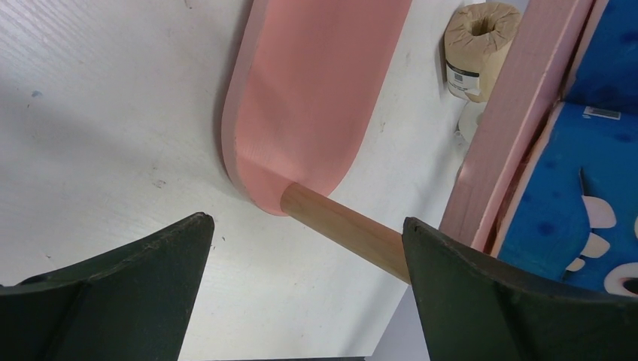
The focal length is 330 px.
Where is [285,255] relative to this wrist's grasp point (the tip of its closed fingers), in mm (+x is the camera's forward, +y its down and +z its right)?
(232, 66, -32)

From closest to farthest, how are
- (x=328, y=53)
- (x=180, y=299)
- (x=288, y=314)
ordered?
(x=180, y=299), (x=328, y=53), (x=288, y=314)

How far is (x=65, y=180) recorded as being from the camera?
0.601 ft

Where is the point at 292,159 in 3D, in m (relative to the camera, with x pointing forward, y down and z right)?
(0.286, -0.022, -0.022)

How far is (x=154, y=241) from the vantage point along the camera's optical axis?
10.5 centimetres

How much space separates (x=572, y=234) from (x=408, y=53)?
1.166 feet

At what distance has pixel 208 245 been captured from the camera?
143 millimetres

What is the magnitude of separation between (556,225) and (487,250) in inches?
1.34

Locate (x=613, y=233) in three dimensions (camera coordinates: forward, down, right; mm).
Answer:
(134, 20, 123)

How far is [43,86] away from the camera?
0.529 ft

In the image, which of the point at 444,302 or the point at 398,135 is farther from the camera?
the point at 398,135

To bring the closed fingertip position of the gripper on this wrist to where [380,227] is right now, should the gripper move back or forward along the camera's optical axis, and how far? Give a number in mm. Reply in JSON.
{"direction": "forward", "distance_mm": 96}

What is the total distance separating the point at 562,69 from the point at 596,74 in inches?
0.72

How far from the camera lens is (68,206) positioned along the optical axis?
0.189m

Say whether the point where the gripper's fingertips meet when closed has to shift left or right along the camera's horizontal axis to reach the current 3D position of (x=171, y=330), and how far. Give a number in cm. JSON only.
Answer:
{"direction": "left", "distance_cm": 4.4}

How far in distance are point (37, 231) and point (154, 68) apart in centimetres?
11.5

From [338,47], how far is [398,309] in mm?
813

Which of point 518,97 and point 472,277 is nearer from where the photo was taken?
point 472,277

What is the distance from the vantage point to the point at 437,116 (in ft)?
1.990

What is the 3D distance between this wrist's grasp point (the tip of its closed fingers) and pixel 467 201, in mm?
69

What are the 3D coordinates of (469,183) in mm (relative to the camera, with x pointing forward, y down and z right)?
(131, 0, 62)

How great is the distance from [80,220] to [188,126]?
8.9cm

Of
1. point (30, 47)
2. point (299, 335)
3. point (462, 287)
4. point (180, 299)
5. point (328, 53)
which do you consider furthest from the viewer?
point (299, 335)

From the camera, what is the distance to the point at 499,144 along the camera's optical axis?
0.418 feet

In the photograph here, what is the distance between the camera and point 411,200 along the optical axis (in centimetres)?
66.0

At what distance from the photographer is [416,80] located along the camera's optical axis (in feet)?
1.598

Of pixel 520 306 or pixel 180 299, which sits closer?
pixel 520 306
